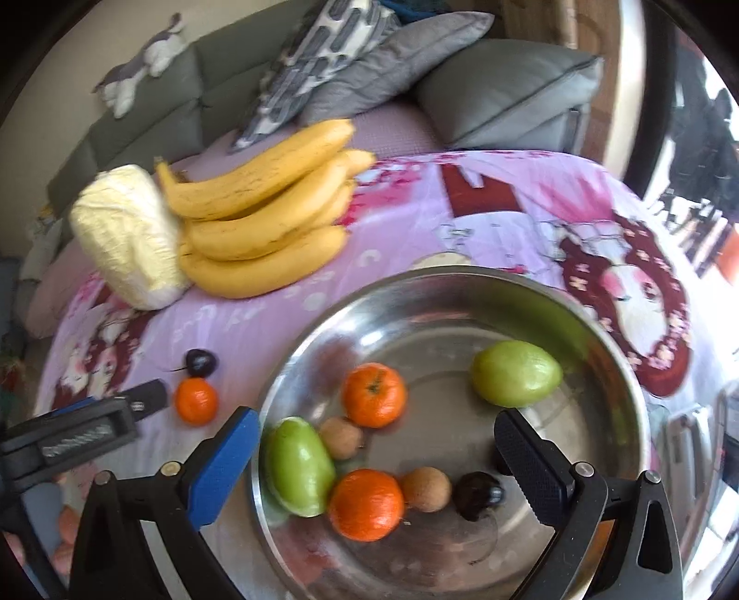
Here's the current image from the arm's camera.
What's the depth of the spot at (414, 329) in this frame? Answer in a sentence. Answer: From the lens, the spot at (414, 329) is about 7.6 inches away.
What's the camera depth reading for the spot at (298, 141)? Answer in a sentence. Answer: Measured from the camera, the spot at (298, 141) is 7.5 inches away.
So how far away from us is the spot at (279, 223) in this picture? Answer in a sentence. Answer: From the lens, the spot at (279, 223) is about 8.3 inches away.
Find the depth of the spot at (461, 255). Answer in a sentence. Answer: From the lens, the spot at (461, 255) is about 8.8 inches away.
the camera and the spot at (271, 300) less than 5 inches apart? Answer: no
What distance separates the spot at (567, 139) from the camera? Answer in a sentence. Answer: From where the picture was taken, the spot at (567, 139) is about 12.3 inches away.
